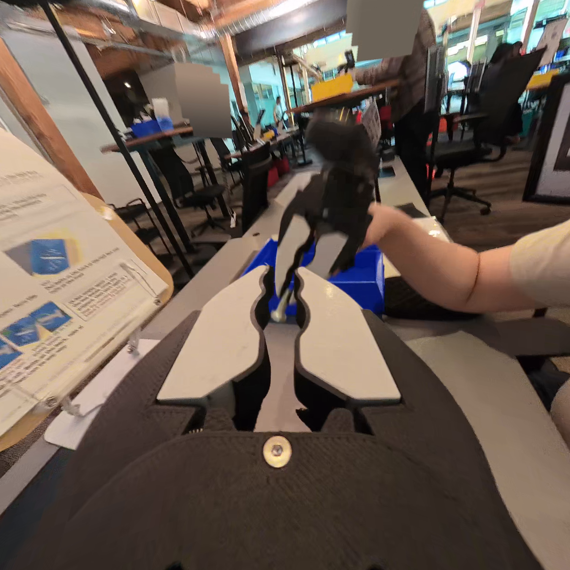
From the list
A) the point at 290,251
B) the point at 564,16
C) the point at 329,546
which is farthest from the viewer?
the point at 564,16

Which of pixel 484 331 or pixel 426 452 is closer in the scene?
pixel 426 452

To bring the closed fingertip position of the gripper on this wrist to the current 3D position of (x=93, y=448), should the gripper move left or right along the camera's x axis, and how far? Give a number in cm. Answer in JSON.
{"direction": "left", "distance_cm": 4.3}

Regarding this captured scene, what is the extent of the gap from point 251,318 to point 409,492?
0.209ft

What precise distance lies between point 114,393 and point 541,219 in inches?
109.13

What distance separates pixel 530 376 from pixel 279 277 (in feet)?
1.775

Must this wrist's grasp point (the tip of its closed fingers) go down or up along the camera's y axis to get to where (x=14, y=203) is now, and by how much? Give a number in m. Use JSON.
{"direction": "up", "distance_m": 0.104}

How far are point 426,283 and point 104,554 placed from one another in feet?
1.494

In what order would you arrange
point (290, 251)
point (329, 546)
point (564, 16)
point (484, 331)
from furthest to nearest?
1. point (564, 16)
2. point (484, 331)
3. point (290, 251)
4. point (329, 546)

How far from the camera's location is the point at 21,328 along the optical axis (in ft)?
0.995

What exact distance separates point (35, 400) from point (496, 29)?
775.7cm

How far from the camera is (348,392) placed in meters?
0.065

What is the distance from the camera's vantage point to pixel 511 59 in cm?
176.0

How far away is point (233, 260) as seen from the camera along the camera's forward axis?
2.763 ft

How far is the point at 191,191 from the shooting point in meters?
2.997

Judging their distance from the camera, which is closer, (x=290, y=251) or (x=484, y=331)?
(x=290, y=251)

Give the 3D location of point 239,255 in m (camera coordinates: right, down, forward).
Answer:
(-0.163, -0.105, 0.859)

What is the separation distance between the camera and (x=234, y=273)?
76.3cm

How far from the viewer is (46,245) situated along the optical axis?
1.134 feet

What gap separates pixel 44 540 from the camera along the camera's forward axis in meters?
0.042

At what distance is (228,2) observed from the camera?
4.597 m

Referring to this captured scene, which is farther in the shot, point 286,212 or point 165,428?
point 286,212

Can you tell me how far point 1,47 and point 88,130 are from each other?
2832mm

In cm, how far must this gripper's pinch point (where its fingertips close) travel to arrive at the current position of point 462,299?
41.1

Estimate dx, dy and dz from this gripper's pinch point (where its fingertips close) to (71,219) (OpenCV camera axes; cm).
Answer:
(-33.7, -9.5, 23.5)

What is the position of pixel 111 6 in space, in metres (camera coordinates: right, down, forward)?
(-2.222, -3.566, 3.067)

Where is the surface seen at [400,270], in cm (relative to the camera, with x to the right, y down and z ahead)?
(19.4, -2.4, 40.3)
